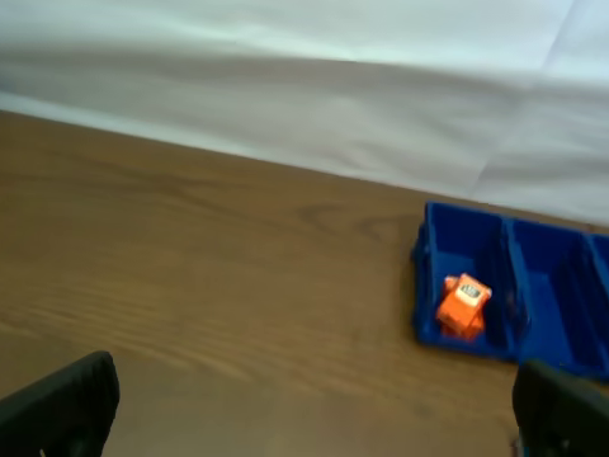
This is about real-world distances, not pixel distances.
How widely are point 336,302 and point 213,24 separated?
0.391 metres

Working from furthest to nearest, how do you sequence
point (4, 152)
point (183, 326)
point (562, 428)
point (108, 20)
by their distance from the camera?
point (4, 152) → point (108, 20) → point (183, 326) → point (562, 428)

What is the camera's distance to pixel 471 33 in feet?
1.588

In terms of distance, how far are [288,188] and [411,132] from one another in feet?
0.644

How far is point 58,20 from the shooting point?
576mm

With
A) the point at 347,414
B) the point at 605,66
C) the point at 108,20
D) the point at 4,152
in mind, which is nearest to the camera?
the point at 347,414

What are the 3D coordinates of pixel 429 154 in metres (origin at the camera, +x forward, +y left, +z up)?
(0.601, -0.183, 0.109)

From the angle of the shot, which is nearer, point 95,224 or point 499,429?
point 499,429

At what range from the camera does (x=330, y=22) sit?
50.9cm

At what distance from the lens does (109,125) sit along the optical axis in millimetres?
685

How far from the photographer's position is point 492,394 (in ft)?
1.384

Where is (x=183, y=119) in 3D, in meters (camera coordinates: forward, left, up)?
(0.649, 0.191, 0.171)

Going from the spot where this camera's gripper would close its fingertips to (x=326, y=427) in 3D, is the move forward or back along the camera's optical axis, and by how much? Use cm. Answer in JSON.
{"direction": "forward", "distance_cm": 28.6}

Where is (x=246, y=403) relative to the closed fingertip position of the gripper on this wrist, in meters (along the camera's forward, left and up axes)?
(0.294, 0.056, -0.130)

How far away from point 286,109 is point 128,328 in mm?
360

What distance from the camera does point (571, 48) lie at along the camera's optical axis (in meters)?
0.474

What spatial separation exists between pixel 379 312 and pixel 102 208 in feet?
1.274

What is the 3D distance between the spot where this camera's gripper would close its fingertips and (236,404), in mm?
326

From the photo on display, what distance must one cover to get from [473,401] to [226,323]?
0.270 m

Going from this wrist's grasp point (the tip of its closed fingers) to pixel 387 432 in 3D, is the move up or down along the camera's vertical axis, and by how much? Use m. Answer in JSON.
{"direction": "down", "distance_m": 0.156}

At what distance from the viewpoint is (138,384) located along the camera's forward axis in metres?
0.391

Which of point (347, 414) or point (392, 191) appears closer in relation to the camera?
point (347, 414)

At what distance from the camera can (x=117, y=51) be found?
1.937 ft

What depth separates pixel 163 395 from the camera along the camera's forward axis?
38.7 centimetres

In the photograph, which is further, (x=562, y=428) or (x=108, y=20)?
(x=108, y=20)

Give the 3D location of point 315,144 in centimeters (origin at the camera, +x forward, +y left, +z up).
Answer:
(62.7, -1.6, 12.8)

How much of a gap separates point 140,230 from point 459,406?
0.426m
